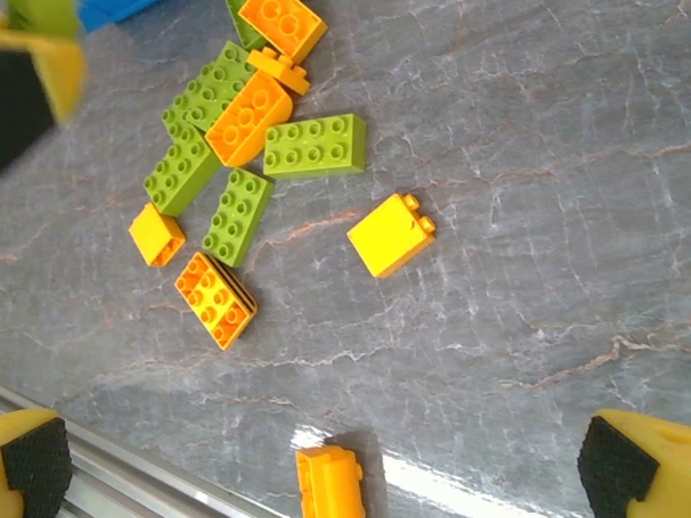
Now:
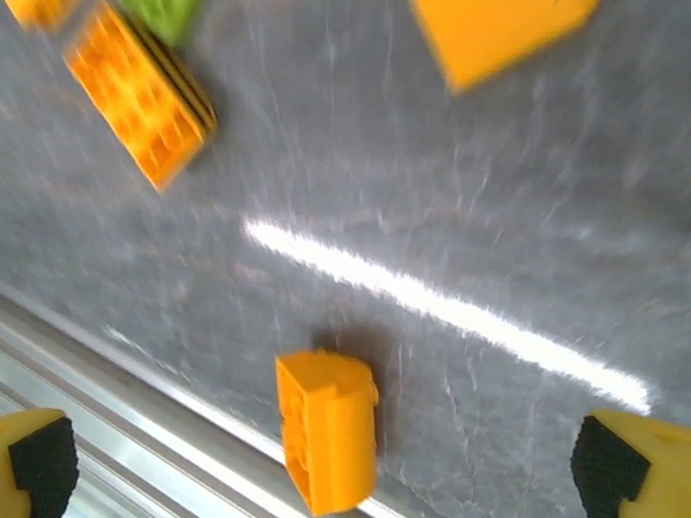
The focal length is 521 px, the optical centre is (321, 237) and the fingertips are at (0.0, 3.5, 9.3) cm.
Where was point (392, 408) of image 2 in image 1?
[373, 484]
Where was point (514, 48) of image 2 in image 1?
[397, 254]
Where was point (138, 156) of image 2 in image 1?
[212, 330]
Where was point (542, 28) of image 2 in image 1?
[408, 244]
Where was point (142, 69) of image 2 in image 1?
[216, 282]
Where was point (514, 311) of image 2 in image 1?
[432, 400]
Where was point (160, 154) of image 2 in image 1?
[225, 327]
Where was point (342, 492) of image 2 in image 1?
out of view
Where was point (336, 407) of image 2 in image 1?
[330, 468]
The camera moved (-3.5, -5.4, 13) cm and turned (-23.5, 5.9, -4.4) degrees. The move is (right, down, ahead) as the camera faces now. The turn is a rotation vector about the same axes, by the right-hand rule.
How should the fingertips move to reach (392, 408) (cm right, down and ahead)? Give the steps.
In image 1: (373, 484)
Lens distortion: small
Corrected for the turn = (373, 484) rotated by (23.5, -5.9, 4.4) degrees = (307, 254)
Shift in y = 254 - 408 = -154 px
Pixels from centre = 254 - 237 = 17 px
Depth = (focal length * move down - pixels from centre * move ahead) / shift = (521 * (-5.4) - 17 * 13) / (-154) = (-2813.4 - 221) / (-154) = -3034.4 / (-154) = 19.7 cm
Right of the camera = (x - centre x) * depth / focal length = (392 - 321) * 19.7 / 521 = 2.7 cm
Down from the camera = (y - centre y) * depth / focal length = (408 - 237) * 19.7 / 521 = 6.5 cm
Offset = (right, down, depth) - fingertips = (2.7, 6.5, 19.7) - (0.0, 3.5, 9.3) = (2.7, 3.0, 10.4) cm
Between the fingers? no
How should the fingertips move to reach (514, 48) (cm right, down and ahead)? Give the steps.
In image 1: (397, 254)
Lens distortion: small
Corrected for the turn = (397, 254) rotated by (23.5, -5.9, 4.4) degrees = (353, 36)
Shift in x = 353 - 514 = -161 px
Pixels from centre = 353 - 321 = 32 px
Depth = (focal length * move right - pixels from centre * move ahead) / shift = (521 * (-3.5) - 32 * 13) / (-161) = (-1823.5 - 416) / (-161) = -2239.5 / (-161) = 13.9 cm
Right of the camera = (x - centre x) * depth / focal length = (514 - 321) * 13.9 / 521 = 5.1 cm
Down from the camera = (y - centre y) * depth / focal length = (48 - 237) * 13.9 / 521 = -5.0 cm
Offset = (right, down, depth) - fingertips = (5.1, -5.0, 13.9) - (0.0, 3.5, 9.3) = (5.1, -8.5, 4.6) cm
Between the fingers? no
